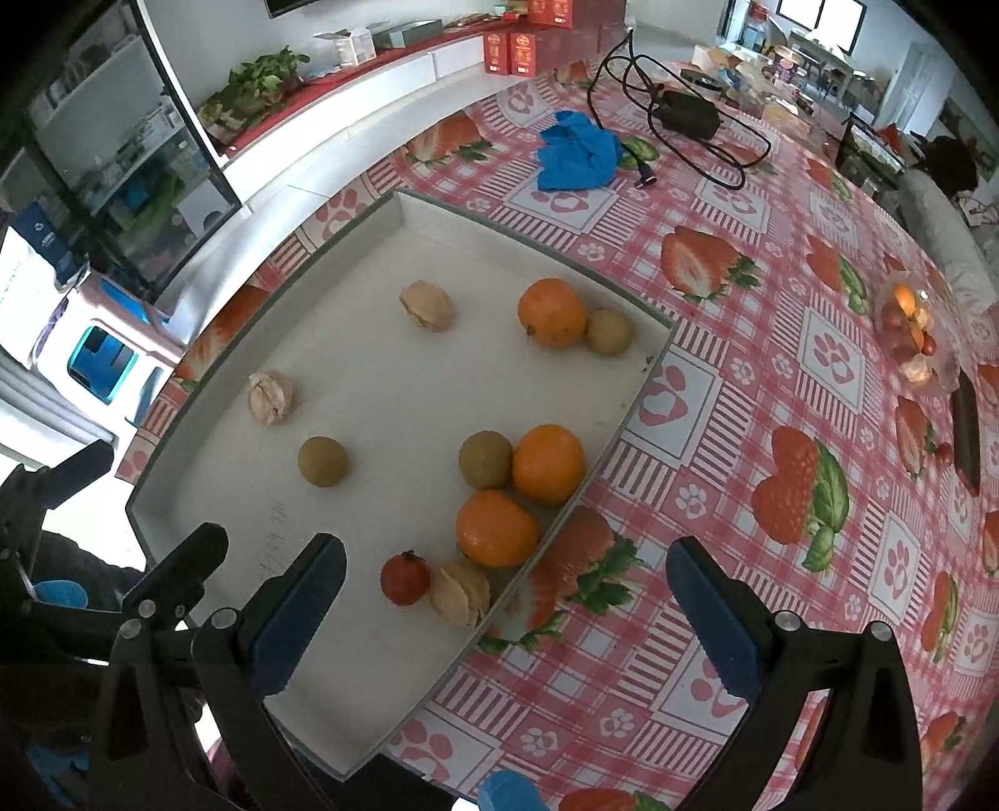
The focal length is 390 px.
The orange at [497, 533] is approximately 3.4 centimeters in width.
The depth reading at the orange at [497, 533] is 15.1 centimeters.
